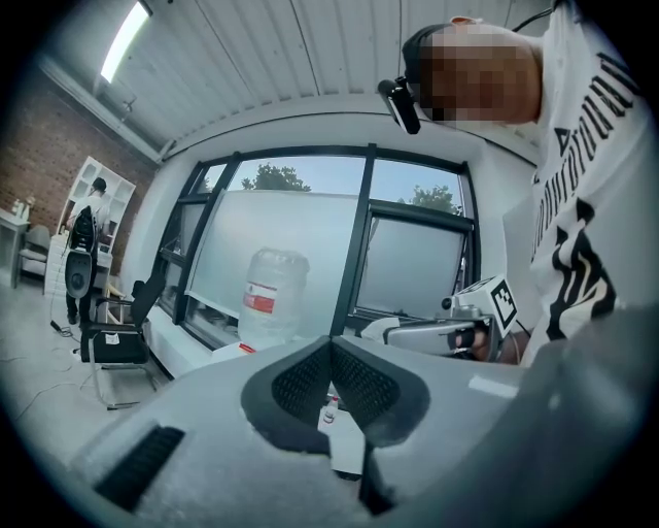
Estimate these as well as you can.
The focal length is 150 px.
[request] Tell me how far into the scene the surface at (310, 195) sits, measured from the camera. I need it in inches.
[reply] Depth: 52.2 inches.
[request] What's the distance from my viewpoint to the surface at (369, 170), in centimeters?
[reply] About 118.7 centimeters from the camera.
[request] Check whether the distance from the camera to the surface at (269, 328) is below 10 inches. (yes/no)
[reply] No.
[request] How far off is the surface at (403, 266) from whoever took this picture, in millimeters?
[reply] It's roughly 1107 millimeters from the lens.
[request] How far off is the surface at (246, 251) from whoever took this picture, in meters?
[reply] About 1.341 meters from the camera.
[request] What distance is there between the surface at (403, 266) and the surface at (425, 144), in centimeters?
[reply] That's roughly 113.0 centimeters.
